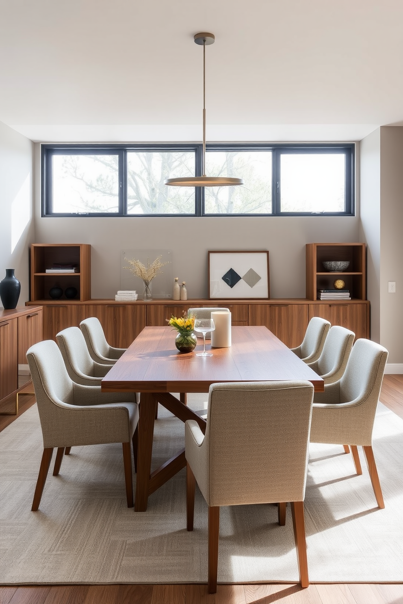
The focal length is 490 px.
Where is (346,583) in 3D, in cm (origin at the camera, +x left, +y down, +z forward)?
(-59, 114, 198)

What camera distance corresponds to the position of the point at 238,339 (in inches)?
140

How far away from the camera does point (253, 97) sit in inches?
172

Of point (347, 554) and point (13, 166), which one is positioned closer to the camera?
point (347, 554)

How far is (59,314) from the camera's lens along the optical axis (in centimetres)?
564

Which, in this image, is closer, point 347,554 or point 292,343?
point 347,554

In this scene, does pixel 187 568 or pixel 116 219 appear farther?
pixel 116 219

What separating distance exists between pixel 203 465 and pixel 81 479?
1299 millimetres

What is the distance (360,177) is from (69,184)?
3.64 meters

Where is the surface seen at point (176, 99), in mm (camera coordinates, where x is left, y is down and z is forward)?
(223, -1835, 4434)

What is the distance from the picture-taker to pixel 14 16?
2.91 metres

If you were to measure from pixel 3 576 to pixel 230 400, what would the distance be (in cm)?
122

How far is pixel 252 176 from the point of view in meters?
6.17

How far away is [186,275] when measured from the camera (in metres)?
6.15

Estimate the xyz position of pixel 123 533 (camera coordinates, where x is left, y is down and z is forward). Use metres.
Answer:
(0.37, 1.11, 2.34)

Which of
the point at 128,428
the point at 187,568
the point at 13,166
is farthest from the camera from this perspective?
the point at 13,166

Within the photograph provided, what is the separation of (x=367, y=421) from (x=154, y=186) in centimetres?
442

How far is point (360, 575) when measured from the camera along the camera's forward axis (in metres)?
2.03

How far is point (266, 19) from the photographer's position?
116 inches

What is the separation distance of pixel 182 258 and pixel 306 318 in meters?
1.69

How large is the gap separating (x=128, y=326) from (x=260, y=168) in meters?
2.59

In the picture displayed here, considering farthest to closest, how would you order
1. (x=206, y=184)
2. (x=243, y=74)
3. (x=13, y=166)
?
(x=13, y=166)
(x=243, y=74)
(x=206, y=184)

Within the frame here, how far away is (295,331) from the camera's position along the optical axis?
564 centimetres
